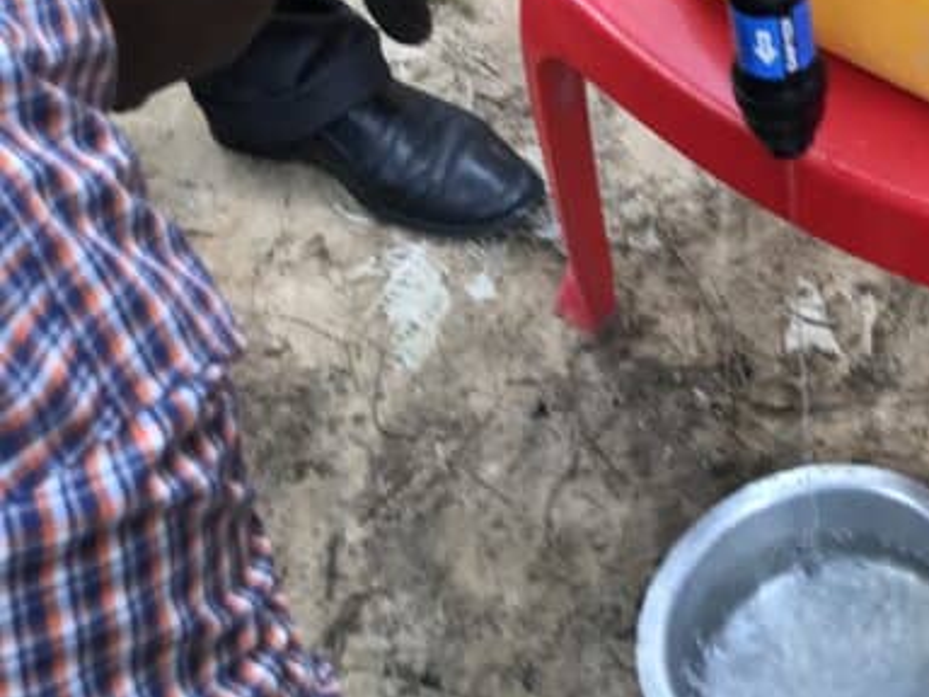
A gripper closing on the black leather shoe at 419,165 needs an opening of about 0.09 meters.
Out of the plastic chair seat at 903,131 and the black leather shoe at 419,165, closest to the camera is the plastic chair seat.
